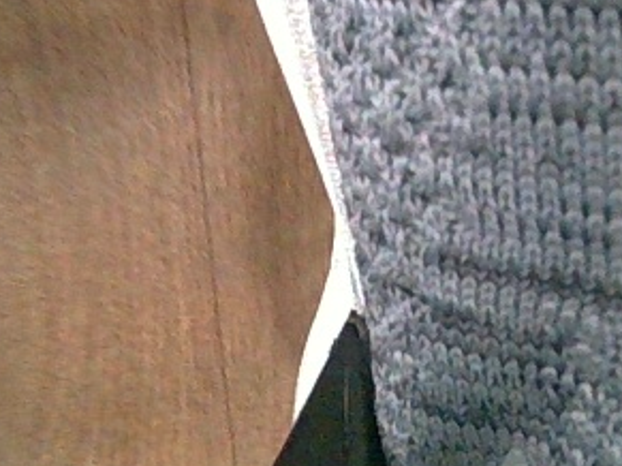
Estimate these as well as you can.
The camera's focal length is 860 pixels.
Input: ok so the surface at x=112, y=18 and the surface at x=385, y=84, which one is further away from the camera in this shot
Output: the surface at x=112, y=18
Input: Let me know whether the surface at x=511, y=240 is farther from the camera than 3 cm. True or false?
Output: true
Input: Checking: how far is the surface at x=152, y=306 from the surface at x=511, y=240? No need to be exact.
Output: 15 cm
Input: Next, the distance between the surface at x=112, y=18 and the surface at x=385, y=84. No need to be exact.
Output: 11 cm
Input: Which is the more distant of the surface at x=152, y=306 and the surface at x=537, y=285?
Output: the surface at x=152, y=306
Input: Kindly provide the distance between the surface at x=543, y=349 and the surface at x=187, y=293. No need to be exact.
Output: 15 cm
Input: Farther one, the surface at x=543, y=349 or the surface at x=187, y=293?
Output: the surface at x=187, y=293
